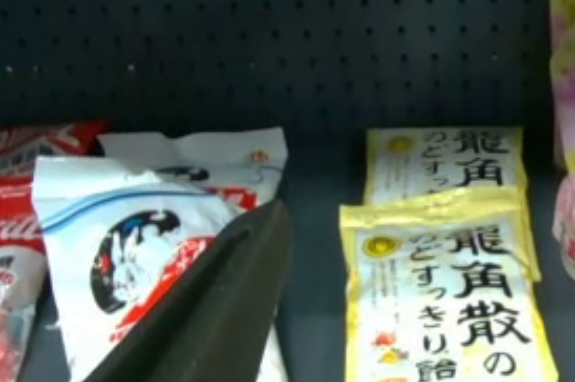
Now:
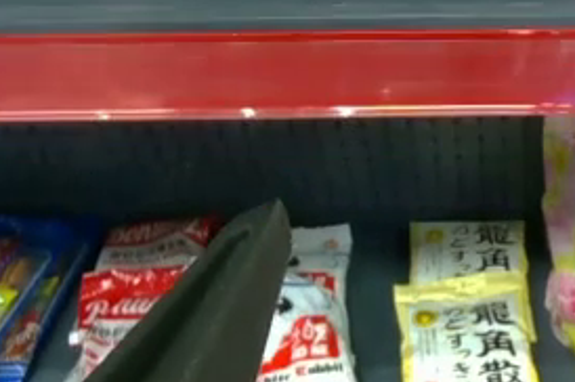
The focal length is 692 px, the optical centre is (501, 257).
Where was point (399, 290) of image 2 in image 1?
[347, 212]
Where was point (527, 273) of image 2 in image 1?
[527, 191]
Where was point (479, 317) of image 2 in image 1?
[459, 245]
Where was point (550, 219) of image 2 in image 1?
[563, 92]
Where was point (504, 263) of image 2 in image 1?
[495, 177]
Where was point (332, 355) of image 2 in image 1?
hidden
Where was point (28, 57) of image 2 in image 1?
out of view
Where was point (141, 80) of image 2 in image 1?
out of view
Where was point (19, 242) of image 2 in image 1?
out of view
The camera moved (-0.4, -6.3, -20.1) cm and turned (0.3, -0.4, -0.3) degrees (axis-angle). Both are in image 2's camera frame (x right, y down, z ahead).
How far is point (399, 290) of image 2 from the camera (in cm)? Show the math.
Match in image 1: (347, 212)
Lens distortion: small
Without the rotation = (347, 212) rotated by (-0.3, 0.4, 0.3) degrees = (352, 215)
Disparity in y = 215 - 290 = -75 px
Pixels from centre = 215 - 257 = -42 px
Depth = (focal length * move down - pixels from centre * move ahead) / disparity = (692 * (-6.3) - (-42) * (-20.1)) / (-75) = (-4359.6 - 844.2) / (-75) = -5203.8 / (-75) = 69.4 cm
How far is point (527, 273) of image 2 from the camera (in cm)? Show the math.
Match in image 1: (527, 191)
Lens distortion: small
Without the rotation = (527, 191) rotated by (-0.3, 0.4, 0.3) degrees = (532, 195)
Disparity in y = 195 - 273 = -78 px
Pixels from centre = 195 - 257 = -62 px
Depth = (focal length * move down - pixels from centre * move ahead) / disparity = (692 * (-6.3) - (-62) * (-20.1)) / (-78) = (-4359.6 - 1246.2) / (-78) = -5605.8 / (-78) = 71.9 cm
